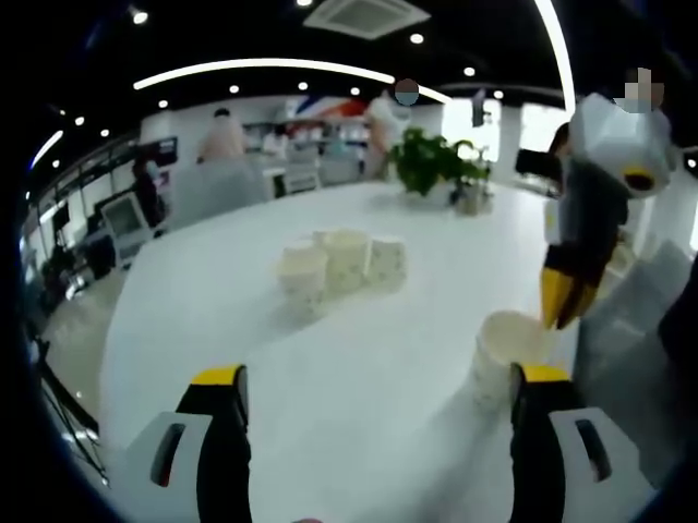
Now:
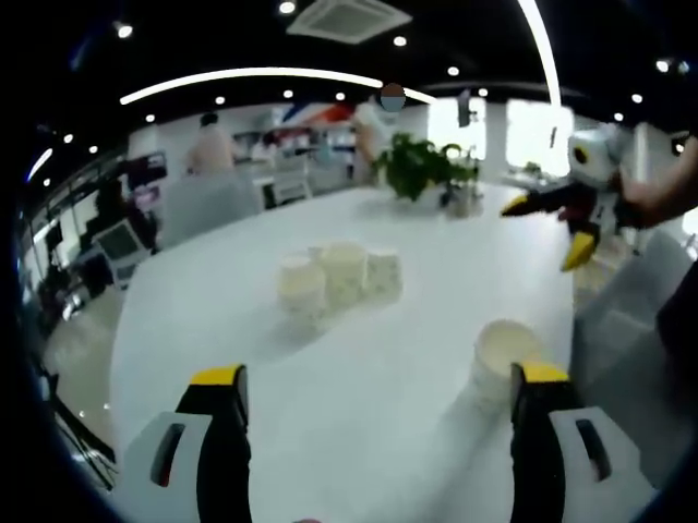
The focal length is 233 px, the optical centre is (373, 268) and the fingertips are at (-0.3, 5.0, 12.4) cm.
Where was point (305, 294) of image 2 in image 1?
[303, 275]
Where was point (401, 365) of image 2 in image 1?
[400, 355]
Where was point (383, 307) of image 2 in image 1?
[385, 295]
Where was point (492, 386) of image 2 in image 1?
[493, 381]
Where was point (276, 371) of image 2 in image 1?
[272, 355]
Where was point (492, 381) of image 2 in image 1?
[493, 376]
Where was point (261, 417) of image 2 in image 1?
[261, 411]
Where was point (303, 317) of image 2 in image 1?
[302, 300]
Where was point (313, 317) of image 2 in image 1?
[312, 300]
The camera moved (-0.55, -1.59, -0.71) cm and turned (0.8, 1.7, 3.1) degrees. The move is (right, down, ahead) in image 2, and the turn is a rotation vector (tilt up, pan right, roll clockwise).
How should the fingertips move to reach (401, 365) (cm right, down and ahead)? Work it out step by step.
In image 1: (400, 355)
Lens distortion: small
Without the rotation = (400, 355) rotated by (-0.8, -1.7, -3.1) degrees = (398, 357)
Shift in y = 357 - 365 = -8 px, too small to triangulate
Estimated depth ≈ 27.1 cm
Right of the camera ≈ 3.6 cm
Down from the camera ≈ 12.1 cm
From the fingertips = (right, down, depth) - fingertips = (3.6, 12.1, 27.1) - (-0.3, 5.0, 12.4) = (3.9, 7.1, 14.7) cm
Between the fingers? no
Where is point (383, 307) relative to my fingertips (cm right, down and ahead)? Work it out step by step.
In image 1: (385, 295)
Lens distortion: small
Without the rotation = (385, 295) rotated by (-0.8, -1.7, -3.1) degrees = (380, 298)
Shift in y = 298 - 307 = -9 px, too small to triangulate
Estimated depth ≈ 37.6 cm
Right of the camera ≈ 1.6 cm
Down from the camera ≈ 6.5 cm
From the fingertips = (right, down, depth) - fingertips = (1.6, 6.5, 37.6) - (-0.3, 5.0, 12.4) = (1.9, 1.5, 25.2) cm
Between the fingers? no
